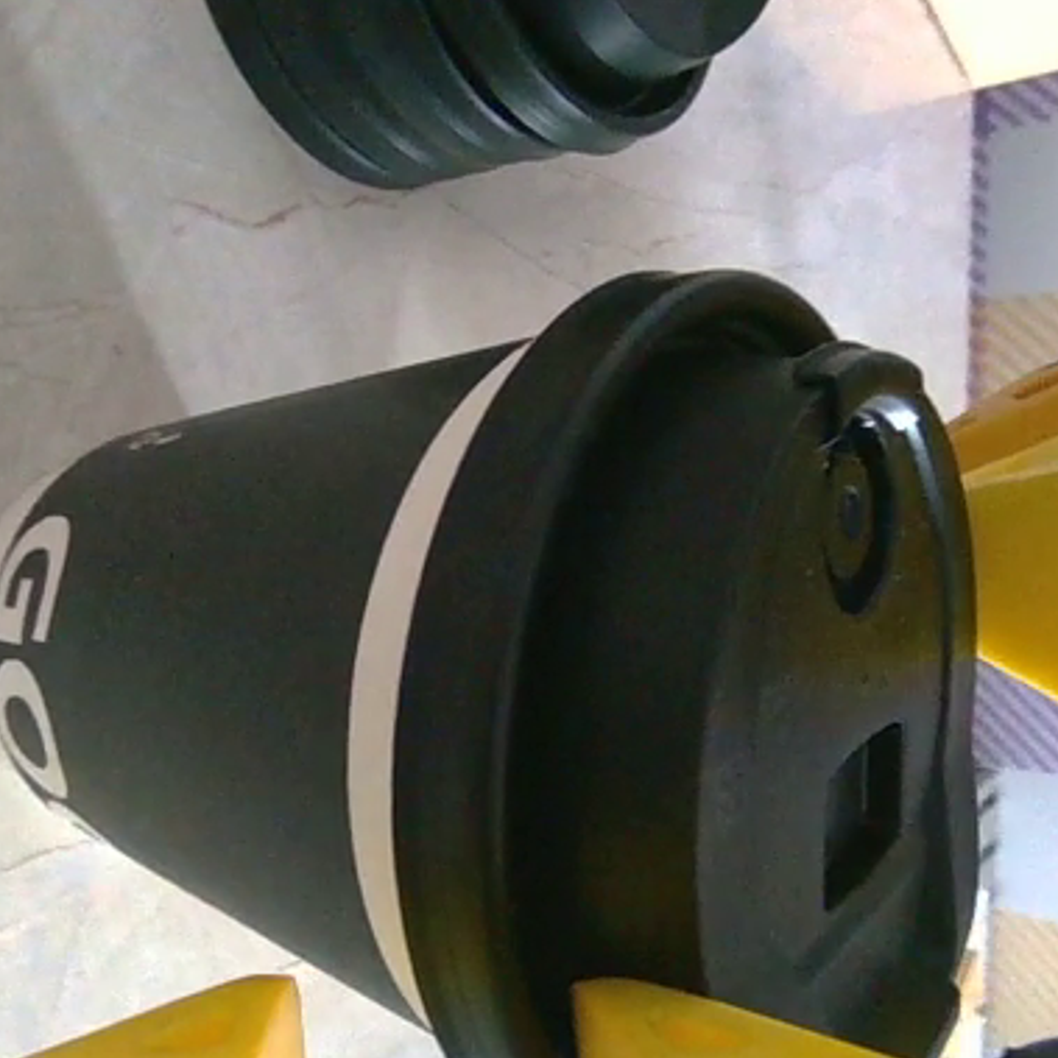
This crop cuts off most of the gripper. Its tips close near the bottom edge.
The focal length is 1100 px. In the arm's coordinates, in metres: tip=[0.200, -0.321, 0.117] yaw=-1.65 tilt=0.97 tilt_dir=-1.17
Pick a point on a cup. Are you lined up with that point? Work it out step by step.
Cup: pixel (255, 704)
Spot straight below the gripper: (440, 1035)
Gap right in the image ≈ -0.003 m
Gap up in the image ≈ 0.027 m
Image right, in the arm's axes = (cos(yaw), sin(yaw)) = (cos(-1.65), sin(-1.65)) = (-0.079, -0.997)
Image up, in the arm's axes = (-sin(yaw), cos(yaw)) = (0.997, -0.079)
Move = gap right · image right + gap up · image up = -0.003 · (-0.079, -0.997) + 0.027 · (0.997, -0.079) = (0.027, 0.001) m
New position = tip + move = (0.200, -0.321) + (0.027, 0.001) = (0.227, -0.320) m
Length of the move = √(0.027² + 0.001²) = 0.027 m
Lined up (within 0.02 m)? 0.027 ≥ 0.02, so no
